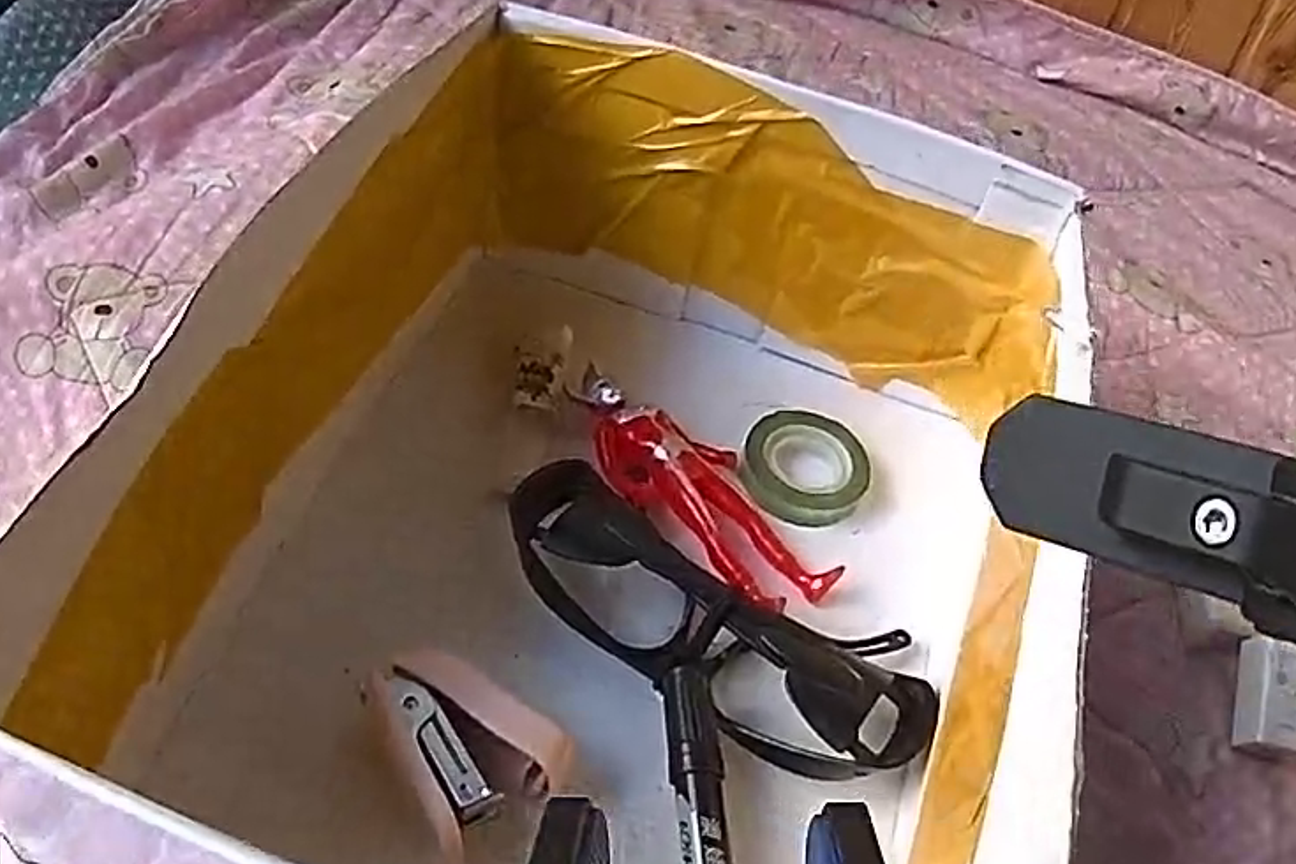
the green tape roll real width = 48 mm
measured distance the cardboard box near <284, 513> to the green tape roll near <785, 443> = 186 mm
